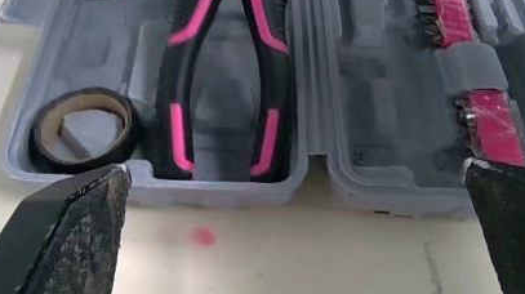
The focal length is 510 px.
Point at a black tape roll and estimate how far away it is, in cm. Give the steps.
Pixel: (83, 99)
Opposite edges: (29, 143), (137, 117)
Apparent span = √((137 − 29)² + (143 − 117)²) = 111 px
True span ≈ 4.3 cm
Depth = focal length × true span / apparent span = 510 × 4.3 / 111 = 19.8 cm
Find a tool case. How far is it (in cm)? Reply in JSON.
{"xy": [377, 89], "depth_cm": 23.4}
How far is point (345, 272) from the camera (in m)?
0.190
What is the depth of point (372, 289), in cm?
18.7
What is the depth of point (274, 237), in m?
0.196
